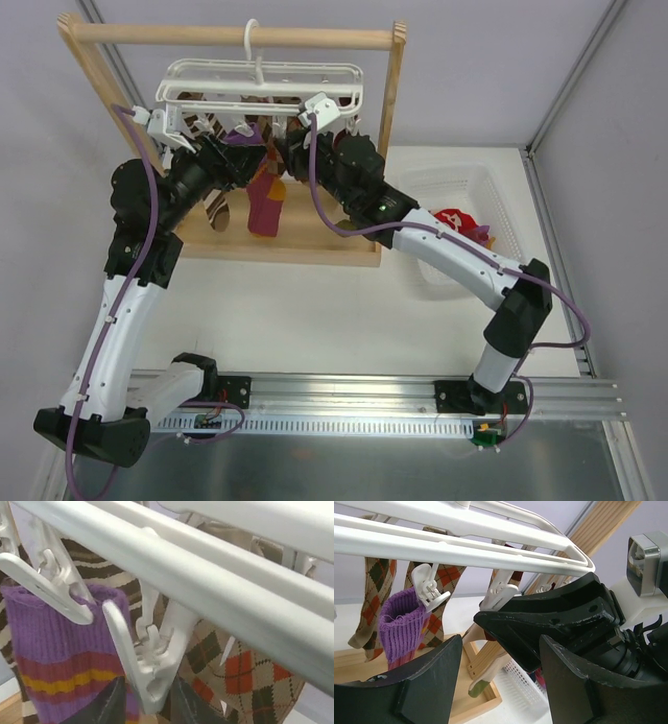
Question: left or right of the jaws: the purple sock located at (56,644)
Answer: Left.

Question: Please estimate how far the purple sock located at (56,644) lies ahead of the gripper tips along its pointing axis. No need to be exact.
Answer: 3cm.

